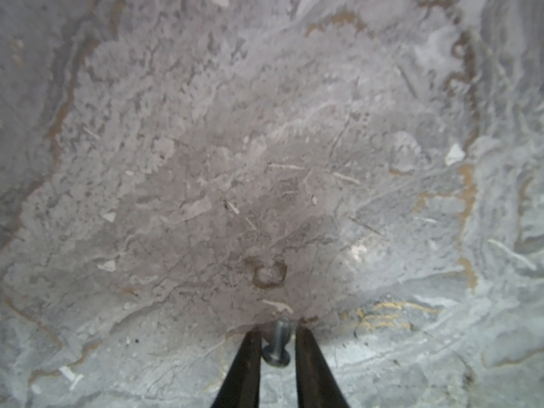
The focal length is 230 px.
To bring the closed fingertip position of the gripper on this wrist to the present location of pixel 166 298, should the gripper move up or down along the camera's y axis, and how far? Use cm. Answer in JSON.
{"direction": "up", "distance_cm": 1.8}

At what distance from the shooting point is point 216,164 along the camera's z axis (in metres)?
0.076

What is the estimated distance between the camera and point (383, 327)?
0.089 metres

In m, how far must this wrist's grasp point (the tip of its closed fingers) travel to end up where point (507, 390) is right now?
0.103

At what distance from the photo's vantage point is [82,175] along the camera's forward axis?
7.8 centimetres

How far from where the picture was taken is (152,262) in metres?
0.086

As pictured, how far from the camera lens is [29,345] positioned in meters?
0.098

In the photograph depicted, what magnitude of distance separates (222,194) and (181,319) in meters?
0.052

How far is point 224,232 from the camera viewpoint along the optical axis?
0.081 metres

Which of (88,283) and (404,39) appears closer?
(404,39)

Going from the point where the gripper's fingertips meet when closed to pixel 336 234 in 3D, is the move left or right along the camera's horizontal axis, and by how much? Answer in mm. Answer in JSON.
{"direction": "right", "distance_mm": 20}

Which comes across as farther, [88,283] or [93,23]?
[88,283]

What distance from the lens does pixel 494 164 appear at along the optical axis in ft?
0.234

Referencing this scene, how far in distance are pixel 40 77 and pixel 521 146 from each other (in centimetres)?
14.8

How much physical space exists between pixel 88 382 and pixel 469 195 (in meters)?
0.168

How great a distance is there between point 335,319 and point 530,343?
81 mm

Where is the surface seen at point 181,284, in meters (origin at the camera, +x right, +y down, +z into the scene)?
(-0.034, 0.029, 0.087)

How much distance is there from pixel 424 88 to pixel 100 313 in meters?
0.137

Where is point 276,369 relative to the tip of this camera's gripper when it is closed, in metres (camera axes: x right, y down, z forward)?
(-0.001, 0.014, 0.002)

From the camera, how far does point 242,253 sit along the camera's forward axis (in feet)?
0.273

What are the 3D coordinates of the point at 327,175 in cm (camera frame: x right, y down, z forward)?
(1.8, -0.9, 7.5)

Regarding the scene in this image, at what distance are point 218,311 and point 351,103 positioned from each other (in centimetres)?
8.4

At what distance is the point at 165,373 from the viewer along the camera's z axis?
99 mm

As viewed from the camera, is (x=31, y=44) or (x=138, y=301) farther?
(x=138, y=301)

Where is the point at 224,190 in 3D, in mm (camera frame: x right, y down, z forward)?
(-16, -4, 78)
